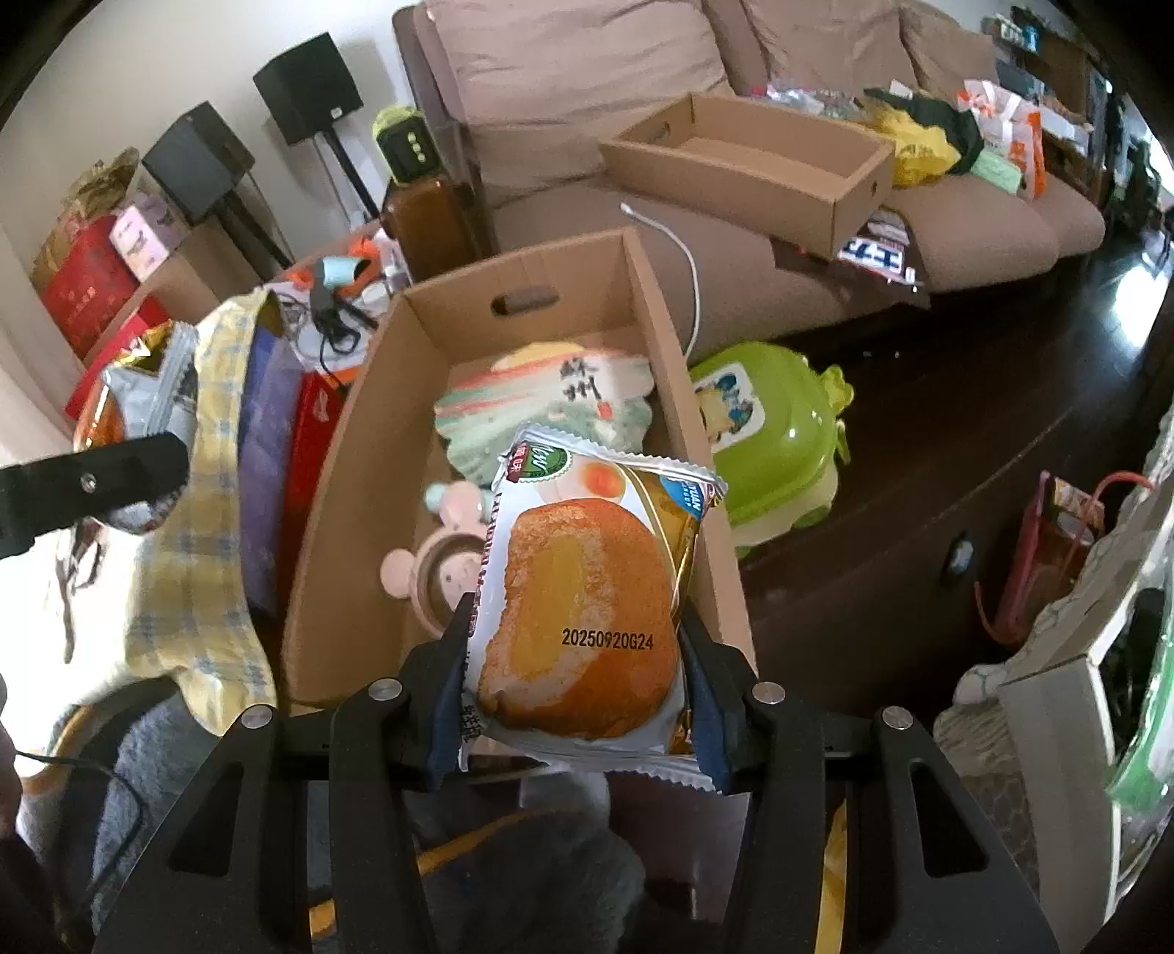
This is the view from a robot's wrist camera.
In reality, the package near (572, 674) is 4.6 centimeters wide.
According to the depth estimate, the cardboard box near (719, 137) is 57.1 centimeters from the camera.
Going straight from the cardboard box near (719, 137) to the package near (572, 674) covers 83.4 centimeters.
